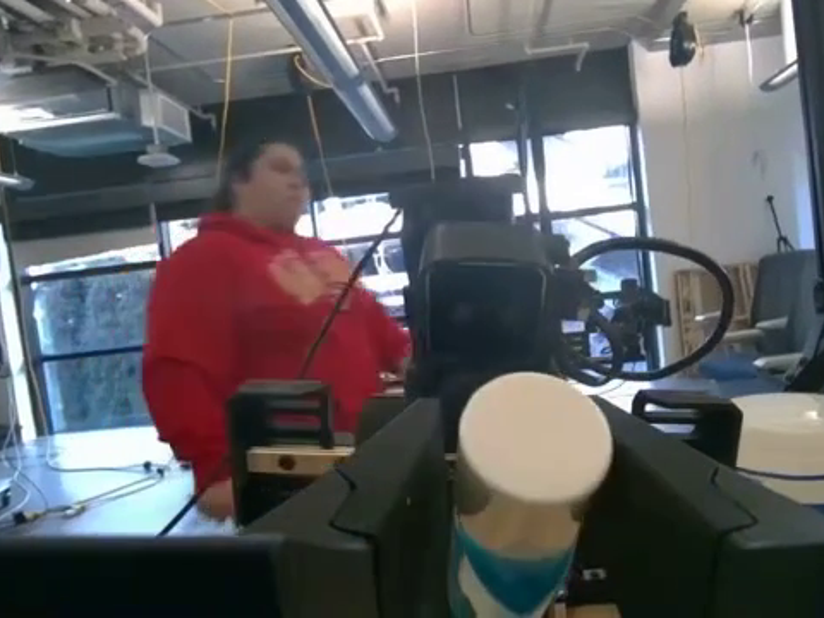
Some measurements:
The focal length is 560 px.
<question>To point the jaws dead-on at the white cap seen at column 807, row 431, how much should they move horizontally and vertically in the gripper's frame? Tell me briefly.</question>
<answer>219 millimeters to the right and 143 millimeters down, roughly.</answer>
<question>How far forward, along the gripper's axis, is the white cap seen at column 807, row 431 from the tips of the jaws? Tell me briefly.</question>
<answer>Looks like 223 millimeters.</answer>
